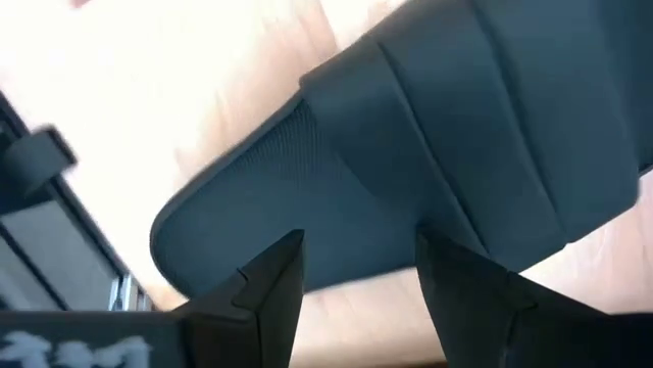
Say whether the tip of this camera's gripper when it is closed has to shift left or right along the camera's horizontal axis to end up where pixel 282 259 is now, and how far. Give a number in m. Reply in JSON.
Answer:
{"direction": "left", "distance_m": 0.022}

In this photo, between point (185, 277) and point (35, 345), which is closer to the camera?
point (35, 345)

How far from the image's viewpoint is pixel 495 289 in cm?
6.5

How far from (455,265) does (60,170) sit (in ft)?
0.776

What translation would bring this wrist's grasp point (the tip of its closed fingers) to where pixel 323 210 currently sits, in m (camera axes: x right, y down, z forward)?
(-0.012, -0.008, 0.035)

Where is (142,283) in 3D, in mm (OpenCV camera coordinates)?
(-136, 71, 240)

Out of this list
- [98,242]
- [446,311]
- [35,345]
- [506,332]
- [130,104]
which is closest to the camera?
[35,345]

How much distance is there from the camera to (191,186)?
152 millimetres

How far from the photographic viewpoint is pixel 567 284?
172 millimetres

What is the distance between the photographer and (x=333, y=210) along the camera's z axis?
14.3 centimetres

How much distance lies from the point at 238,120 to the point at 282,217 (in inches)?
2.30

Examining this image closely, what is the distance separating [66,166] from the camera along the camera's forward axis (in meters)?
0.203

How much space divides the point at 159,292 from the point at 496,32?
0.257 metres

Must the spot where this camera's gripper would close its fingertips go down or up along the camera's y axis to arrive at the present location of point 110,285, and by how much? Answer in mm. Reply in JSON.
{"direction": "down", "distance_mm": 52}

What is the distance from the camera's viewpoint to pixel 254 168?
0.143 metres

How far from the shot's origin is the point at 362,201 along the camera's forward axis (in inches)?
5.37

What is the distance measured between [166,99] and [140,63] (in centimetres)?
2.1

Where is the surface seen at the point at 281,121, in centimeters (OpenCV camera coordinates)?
(-1.9, -2.6, 13.1)

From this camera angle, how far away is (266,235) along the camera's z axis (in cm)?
15.7

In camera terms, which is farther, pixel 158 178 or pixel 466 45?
pixel 158 178

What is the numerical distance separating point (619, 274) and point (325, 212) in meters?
0.152

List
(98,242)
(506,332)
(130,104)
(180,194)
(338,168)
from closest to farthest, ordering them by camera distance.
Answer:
(506,332) → (338,168) → (180,194) → (130,104) → (98,242)

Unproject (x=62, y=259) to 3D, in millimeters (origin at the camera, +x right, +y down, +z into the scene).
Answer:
(-188, 52, 232)

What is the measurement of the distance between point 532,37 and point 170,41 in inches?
6.08

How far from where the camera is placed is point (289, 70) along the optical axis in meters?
0.155

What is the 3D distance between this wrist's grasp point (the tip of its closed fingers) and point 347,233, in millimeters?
37
